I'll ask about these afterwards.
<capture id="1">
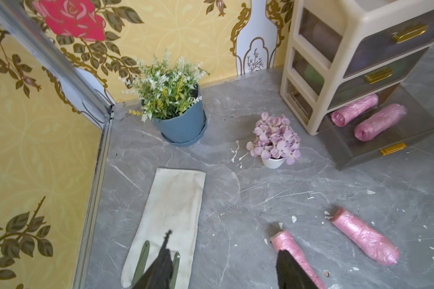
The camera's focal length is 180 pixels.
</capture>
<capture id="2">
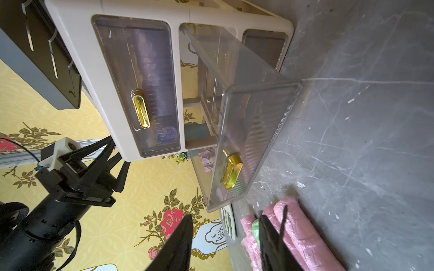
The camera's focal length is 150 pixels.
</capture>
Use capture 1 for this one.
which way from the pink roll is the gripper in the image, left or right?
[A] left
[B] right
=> [A] left
